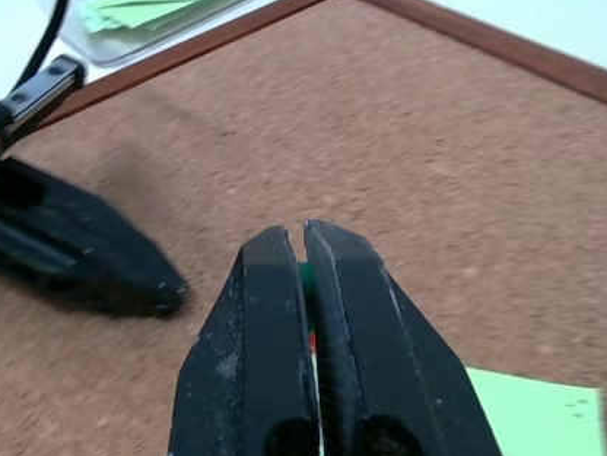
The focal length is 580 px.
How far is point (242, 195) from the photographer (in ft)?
0.698

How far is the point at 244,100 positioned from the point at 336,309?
19.7cm

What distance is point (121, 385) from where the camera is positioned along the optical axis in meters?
0.162

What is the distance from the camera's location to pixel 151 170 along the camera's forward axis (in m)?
0.229

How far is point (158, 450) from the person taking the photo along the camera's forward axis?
148 millimetres

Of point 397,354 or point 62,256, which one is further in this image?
point 62,256

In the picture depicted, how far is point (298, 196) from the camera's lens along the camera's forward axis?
0.689 ft

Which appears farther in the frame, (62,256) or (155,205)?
(155,205)

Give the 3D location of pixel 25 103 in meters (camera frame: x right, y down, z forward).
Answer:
(-0.095, -0.042, 0.183)

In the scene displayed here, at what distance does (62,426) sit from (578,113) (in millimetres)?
211

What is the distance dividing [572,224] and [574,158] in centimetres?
3.3

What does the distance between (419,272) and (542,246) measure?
0.127 feet

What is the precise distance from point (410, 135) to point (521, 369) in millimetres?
103

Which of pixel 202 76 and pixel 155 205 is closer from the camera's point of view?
pixel 155 205

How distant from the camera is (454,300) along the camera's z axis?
6.82 inches

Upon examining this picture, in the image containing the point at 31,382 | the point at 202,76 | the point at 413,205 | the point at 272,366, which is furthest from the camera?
the point at 202,76

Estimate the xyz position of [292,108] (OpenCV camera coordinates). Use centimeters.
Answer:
(-0.6, -5.2, 24.9)

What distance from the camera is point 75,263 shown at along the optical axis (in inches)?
6.57

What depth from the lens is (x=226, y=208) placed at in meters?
0.209

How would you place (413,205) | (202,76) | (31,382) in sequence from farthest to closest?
(202,76) > (413,205) > (31,382)

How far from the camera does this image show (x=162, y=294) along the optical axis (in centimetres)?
17.1

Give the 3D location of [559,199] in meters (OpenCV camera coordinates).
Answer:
(0.083, -0.010, 0.198)
